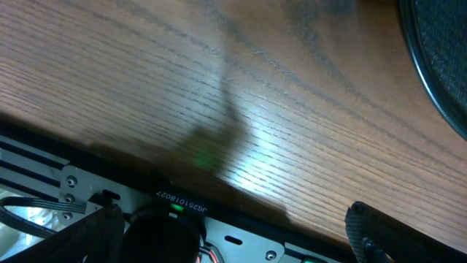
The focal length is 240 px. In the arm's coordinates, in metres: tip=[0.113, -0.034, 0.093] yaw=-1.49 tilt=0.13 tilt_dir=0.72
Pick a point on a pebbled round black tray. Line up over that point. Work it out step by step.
Pebbled round black tray: pixel (433, 18)
Going straight down, the gripper lands at: (244, 128)
Gap right in the image ≈ 0.121 m
Gap up in the image ≈ 0.082 m
Image right, in the arm's axes = (cos(yaw), sin(yaw)) = (cos(-1.49), sin(-1.49)) = (0.081, -0.997)
Image up, in the arm's axes = (-sin(yaw), cos(yaw)) = (0.997, 0.081)
Move = gap right × image right + gap up × image up = 0.121 × (0.081, -0.997) + 0.082 × (0.997, 0.081) = (0.092, -0.114) m
Goal = tip + move = (0.113, -0.034) + (0.092, -0.114) = (0.205, -0.148) m
Distance to move = √(0.092² + (-0.114)²) = 0.146 m
Lined up before moving (within 0.02 m)? 0.146 ≥ 0.02, so no
